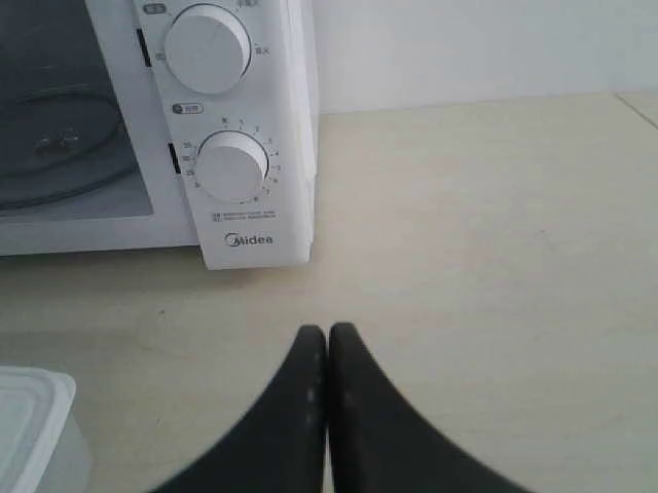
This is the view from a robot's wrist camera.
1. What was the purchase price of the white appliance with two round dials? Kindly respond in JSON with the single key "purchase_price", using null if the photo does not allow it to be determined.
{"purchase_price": null}
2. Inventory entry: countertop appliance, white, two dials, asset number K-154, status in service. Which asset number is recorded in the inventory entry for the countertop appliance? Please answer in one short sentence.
The recorded asset number is K-154.
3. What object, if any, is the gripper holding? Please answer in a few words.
No object at all.
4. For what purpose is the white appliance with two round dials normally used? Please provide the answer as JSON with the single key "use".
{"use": "heating food"}
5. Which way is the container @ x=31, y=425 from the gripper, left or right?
Left
